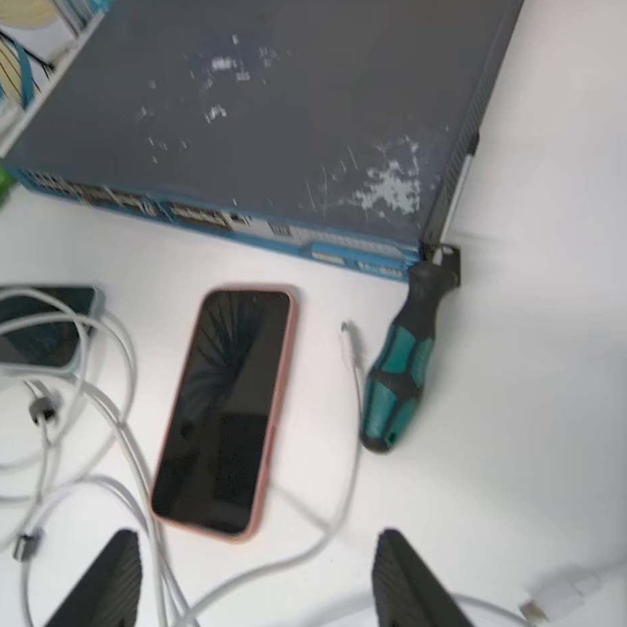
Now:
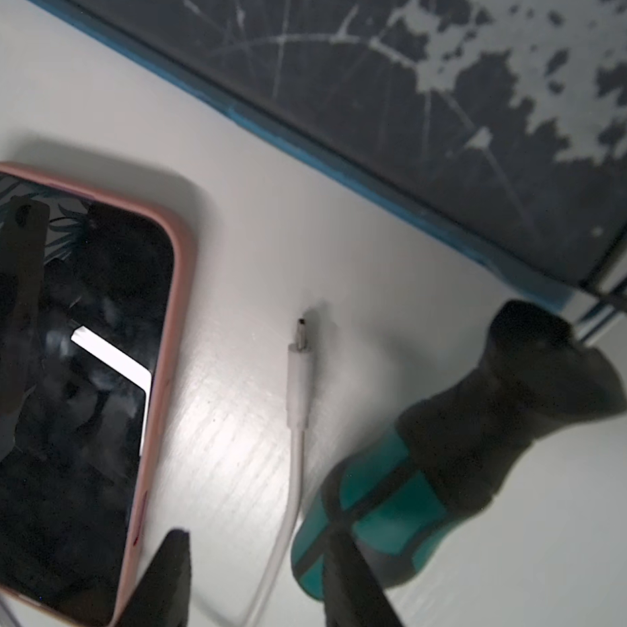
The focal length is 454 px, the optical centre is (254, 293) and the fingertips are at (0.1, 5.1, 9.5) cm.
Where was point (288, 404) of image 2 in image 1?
[345, 356]
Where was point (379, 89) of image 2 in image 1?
[352, 211]
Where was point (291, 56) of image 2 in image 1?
[328, 210]
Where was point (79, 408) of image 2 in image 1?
[239, 384]
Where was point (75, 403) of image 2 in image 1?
[238, 381]
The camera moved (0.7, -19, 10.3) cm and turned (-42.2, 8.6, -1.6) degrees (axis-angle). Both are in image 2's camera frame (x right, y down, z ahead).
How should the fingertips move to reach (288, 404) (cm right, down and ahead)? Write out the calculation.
Same point in image 1: (345, 356)
Lens distortion: small
Without the rotation = (345, 356) rotated by (42.2, -8.6, 1.6) degrees = (286, -13)
Disparity in y = -13 − 404 = -417 px
Pixels from centre = -13 − 293 = -306 px
Depth = (focal length × move down − pixels from centre × move ahead) / disparity = (454 × (-19) − (-306) × 10.3) / (-417) = (-8626 − (-3151.8)) / (-417) = -5474.2 / (-417) = 13.1 cm
Right of the camera ≈ 1.0 cm
Down from the camera ≈ 3.0 cm
Offset = (right, down, depth) − fingertips = (1.0, 3.0, 13.1) − (0.1, 5.1, 9.5) = (0.9, -2.1, 3.6) cm
Between the fingers? no
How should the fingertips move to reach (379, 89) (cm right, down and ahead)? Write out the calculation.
Same point in image 1: (352, 211)
Lens distortion: small
Without the rotation = (352, 211) rotated by (42.2, -8.6, 1.6) degrees = (325, -281)
Disparity in y = -281 − 89 = -370 px
Pixels from centre = -281 − 293 = -574 px
Depth = (focal length × move down − pixels from centre × move ahead) / disparity = (454 × (-19) − (-574) × 10.3) / (-370) = (-8626 − (-5912.2)) / (-370) = -2713.8 / (-370) = 7.3 cm
Right of the camera ≈ 2.0 cm
Down from the camera ≈ -3.1 cm
Offset = (right, down, depth) − fingertips = (2.0, -3.1, 7.3) − (0.1, 5.1, 9.5) = (1.9, -8.2, -2.2) cm
Between the fingers? no
